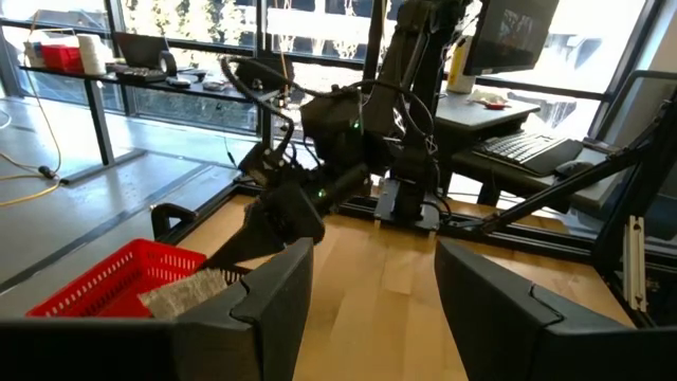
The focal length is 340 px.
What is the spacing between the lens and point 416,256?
1.968 ft

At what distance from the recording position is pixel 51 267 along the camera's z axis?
5.278 ft

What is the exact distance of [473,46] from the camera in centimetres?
77.7

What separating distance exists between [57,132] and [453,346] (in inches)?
151.88

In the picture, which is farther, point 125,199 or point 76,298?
point 125,199

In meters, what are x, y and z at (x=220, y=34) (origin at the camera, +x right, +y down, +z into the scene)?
(-1.131, -1.489, 3.175)

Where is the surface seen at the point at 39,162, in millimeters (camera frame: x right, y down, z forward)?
(-2274, -237, 2549)

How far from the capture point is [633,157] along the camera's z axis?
1.765 ft

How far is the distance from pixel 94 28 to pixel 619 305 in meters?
4.329

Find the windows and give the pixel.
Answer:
[201, 48]

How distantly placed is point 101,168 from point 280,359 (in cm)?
307.9

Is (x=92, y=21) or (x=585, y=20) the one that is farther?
(x=92, y=21)

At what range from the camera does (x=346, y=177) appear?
397 millimetres

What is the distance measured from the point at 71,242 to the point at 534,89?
3.545 metres

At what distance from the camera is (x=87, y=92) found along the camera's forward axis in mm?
2359

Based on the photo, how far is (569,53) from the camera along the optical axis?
2845 millimetres

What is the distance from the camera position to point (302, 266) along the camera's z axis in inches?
3.42

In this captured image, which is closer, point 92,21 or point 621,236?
point 621,236
